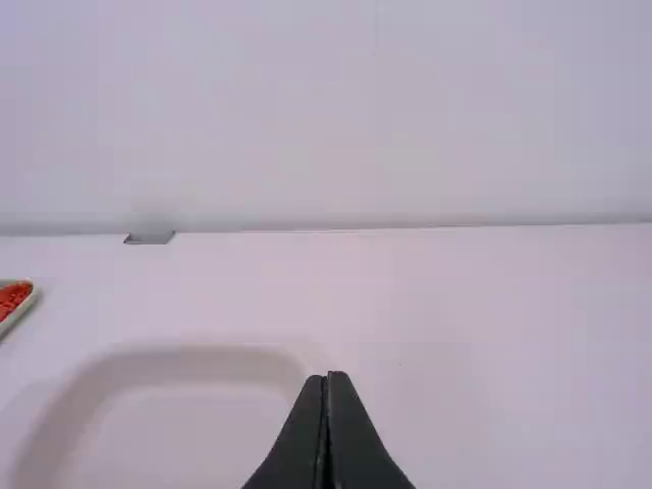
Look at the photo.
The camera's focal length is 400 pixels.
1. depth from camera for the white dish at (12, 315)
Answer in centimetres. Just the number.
40.6
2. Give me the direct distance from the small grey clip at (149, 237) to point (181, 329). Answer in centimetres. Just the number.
22.6
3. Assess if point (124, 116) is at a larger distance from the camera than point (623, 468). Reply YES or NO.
YES.
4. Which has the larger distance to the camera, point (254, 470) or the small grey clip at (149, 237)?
small grey clip at (149, 237)
